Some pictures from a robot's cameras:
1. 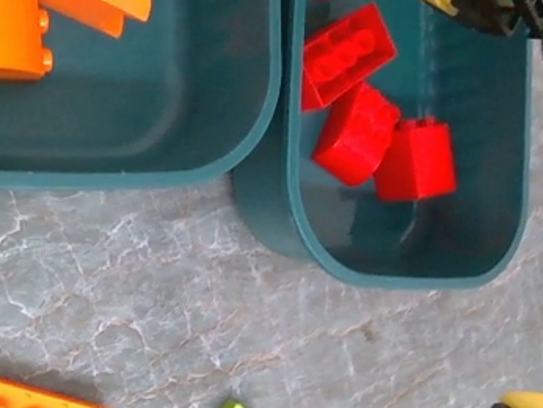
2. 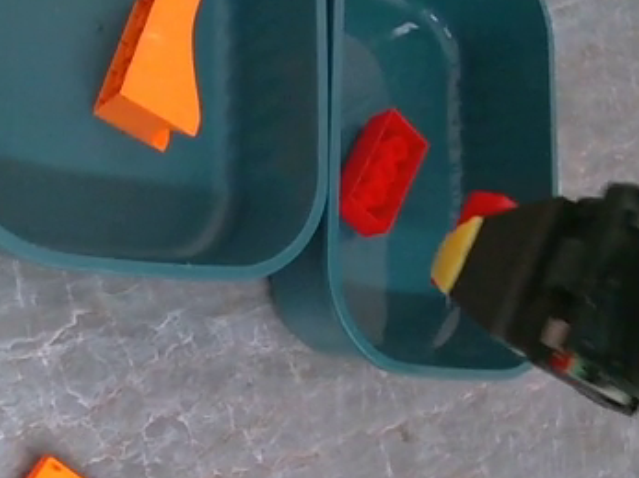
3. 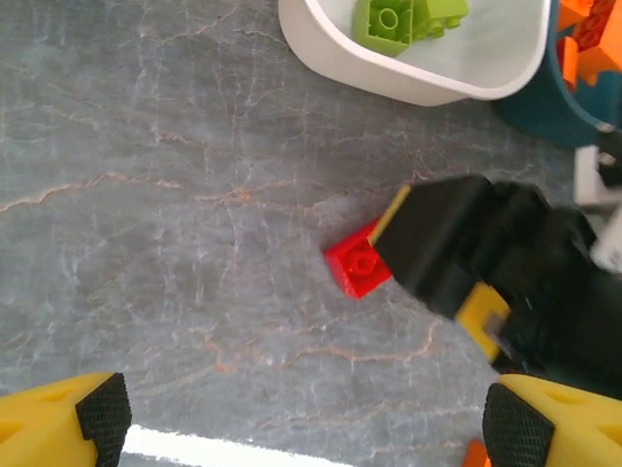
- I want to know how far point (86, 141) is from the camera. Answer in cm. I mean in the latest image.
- 23.7 cm.
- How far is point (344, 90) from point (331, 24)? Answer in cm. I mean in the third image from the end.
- 4.3 cm.
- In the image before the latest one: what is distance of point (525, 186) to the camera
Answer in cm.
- 43.8 cm.
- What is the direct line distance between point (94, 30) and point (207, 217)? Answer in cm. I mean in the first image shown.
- 10.2 cm.
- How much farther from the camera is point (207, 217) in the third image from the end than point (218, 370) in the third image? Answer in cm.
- 4.0 cm.
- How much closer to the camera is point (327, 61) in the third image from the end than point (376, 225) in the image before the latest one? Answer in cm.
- 7.6 cm.
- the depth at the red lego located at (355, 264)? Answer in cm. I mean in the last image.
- 27.2 cm.
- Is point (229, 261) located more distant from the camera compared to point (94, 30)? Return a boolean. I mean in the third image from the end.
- True
